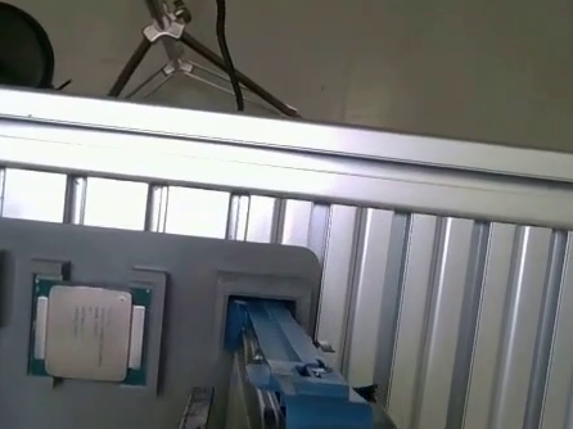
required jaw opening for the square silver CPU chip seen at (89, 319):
3.7 cm
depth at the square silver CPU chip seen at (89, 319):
22.6 cm
